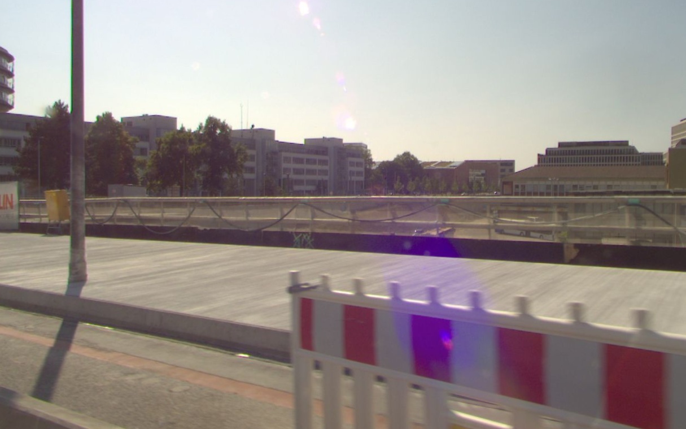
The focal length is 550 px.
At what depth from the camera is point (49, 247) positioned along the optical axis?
14.6 meters

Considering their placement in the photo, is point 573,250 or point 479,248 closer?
point 573,250

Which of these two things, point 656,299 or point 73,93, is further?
point 73,93

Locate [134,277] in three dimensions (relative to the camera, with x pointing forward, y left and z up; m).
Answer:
(9.33, 3.35, -0.97)

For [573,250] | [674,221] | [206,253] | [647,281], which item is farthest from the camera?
[206,253]

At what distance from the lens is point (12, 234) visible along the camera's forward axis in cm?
1906

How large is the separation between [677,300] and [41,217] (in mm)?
20909

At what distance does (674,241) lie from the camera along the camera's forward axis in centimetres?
860

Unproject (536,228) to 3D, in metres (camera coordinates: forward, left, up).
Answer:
(10.00, -3.59, -0.26)

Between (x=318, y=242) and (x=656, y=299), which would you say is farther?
(x=318, y=242)

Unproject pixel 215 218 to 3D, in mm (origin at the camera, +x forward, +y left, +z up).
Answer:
(15318, 3403, -94)

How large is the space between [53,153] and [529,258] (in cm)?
8069

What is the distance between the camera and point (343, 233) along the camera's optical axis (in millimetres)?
12664

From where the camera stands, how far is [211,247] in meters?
13.3

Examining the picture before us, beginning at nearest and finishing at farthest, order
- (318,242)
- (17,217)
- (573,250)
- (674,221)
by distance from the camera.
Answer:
(674,221) → (573,250) → (318,242) → (17,217)

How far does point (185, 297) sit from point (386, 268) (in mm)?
3339

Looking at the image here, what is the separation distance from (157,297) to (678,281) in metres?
7.05

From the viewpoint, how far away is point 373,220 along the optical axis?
39.8ft

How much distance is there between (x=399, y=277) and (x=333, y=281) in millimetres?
997

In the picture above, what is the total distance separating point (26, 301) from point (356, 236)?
247 inches

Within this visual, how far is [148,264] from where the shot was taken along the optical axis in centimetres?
1073

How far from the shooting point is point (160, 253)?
1235cm

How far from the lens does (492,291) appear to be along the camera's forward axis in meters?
7.17
